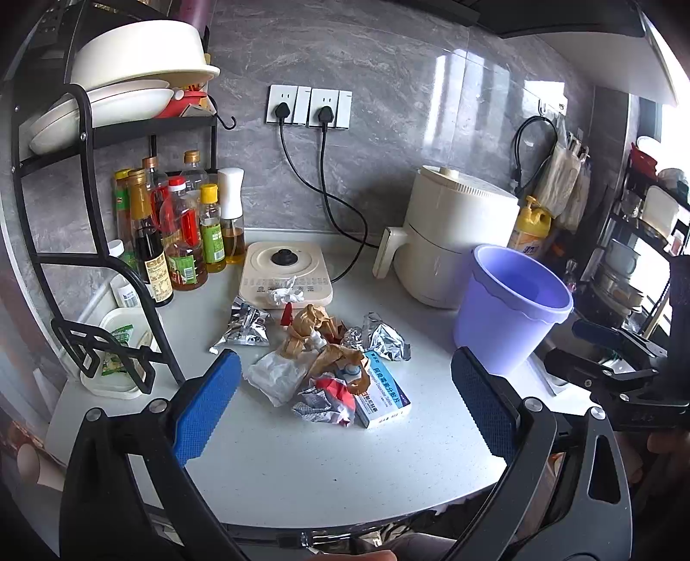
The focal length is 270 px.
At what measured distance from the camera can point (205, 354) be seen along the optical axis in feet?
1.118

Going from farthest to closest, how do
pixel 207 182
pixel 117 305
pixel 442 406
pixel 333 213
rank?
pixel 333 213 → pixel 207 182 → pixel 117 305 → pixel 442 406

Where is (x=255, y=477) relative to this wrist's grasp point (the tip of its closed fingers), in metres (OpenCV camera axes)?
(-0.096, 0.181, 0.084)

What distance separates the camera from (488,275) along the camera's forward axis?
0.320 meters

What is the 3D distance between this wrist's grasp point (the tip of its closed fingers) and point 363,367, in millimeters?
176

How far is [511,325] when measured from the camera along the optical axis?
0.309 meters

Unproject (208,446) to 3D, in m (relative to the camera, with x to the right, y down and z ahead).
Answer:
(-0.157, 0.195, 0.230)

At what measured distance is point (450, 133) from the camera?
53.2 centimetres

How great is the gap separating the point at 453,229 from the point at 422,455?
0.350m

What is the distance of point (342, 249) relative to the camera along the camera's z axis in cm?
63.6

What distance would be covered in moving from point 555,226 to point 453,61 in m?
0.599

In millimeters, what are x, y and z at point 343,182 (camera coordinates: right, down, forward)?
(-1, -212, 572)

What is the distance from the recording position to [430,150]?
1.814ft

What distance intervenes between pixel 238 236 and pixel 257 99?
11.81 inches

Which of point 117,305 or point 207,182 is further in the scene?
point 207,182

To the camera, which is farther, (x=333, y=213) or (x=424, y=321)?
(x=333, y=213)

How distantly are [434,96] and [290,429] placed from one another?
678 mm

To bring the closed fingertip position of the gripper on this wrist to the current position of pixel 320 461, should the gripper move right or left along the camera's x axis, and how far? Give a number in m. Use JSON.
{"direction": "left", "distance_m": 0.027}

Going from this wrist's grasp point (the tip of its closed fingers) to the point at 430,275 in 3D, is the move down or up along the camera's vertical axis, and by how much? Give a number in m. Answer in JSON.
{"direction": "up", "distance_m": 0.036}

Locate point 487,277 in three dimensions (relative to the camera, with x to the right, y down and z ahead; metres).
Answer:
(0.192, 0.001, 0.322)

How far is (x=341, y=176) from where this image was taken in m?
0.563

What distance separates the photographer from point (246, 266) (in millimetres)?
505

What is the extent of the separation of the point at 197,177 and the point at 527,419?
567 millimetres

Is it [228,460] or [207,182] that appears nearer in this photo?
[228,460]

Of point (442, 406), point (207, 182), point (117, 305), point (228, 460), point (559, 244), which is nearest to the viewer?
point (228, 460)

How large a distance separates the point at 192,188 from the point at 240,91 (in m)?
0.227

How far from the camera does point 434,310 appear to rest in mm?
505
